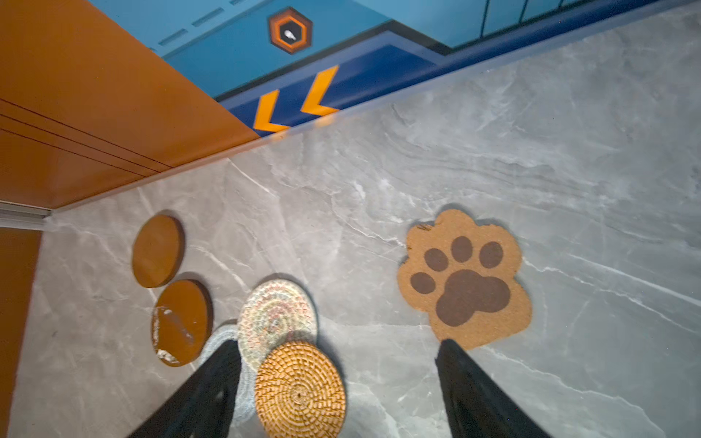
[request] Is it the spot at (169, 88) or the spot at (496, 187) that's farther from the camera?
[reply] spot at (169, 88)
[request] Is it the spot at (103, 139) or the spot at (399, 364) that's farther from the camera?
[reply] spot at (103, 139)
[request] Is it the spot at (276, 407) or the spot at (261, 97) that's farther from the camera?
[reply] spot at (261, 97)
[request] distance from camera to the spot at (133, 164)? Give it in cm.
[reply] 43.9
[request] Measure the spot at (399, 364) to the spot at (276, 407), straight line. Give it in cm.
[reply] 15.0
